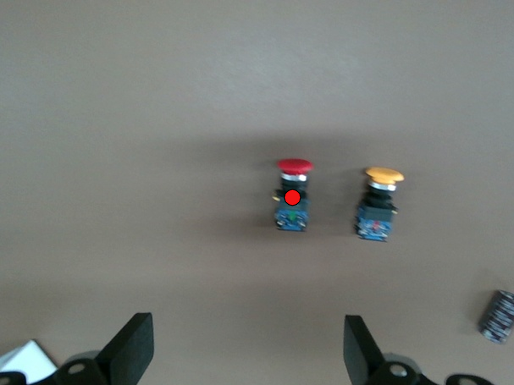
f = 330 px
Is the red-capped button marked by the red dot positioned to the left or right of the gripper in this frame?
Right
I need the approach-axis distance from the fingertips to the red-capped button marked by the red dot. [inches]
Approximately 8 in
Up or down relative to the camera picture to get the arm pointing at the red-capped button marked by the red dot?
Up
